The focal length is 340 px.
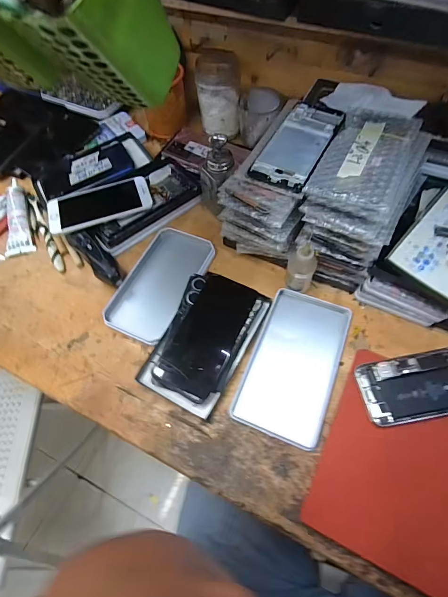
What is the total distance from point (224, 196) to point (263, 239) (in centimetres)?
7.5

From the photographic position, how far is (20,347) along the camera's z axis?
0.452m

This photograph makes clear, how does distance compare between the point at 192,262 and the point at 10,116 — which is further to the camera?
the point at 10,116

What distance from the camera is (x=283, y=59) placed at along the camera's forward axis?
1.696 feet

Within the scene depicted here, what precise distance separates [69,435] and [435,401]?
0.888 meters

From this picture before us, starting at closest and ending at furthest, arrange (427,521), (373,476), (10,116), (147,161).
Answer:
1. (427,521)
2. (373,476)
3. (147,161)
4. (10,116)

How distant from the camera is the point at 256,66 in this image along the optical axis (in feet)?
1.772

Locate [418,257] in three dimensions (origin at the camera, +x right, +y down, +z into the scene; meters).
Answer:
(0.235, -0.050, 0.410)

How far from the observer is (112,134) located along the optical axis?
0.621 m

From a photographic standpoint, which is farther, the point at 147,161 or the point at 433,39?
the point at 147,161

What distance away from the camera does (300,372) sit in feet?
1.432

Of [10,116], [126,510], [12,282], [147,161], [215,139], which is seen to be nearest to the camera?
[215,139]

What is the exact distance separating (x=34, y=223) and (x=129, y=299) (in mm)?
214

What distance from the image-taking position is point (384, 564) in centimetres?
36.2

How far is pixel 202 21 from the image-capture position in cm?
52.3

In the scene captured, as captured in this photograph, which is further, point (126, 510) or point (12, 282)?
point (126, 510)

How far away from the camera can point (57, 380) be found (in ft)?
1.391

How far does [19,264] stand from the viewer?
1.700 feet

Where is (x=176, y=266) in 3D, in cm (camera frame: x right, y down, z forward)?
(-7.1, -4.9, 51.4)

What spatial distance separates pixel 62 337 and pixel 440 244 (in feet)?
1.636

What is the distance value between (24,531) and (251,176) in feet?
3.656

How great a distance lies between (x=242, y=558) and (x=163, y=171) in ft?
1.940

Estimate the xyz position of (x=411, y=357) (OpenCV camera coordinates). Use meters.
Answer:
(0.222, 0.069, 0.402)
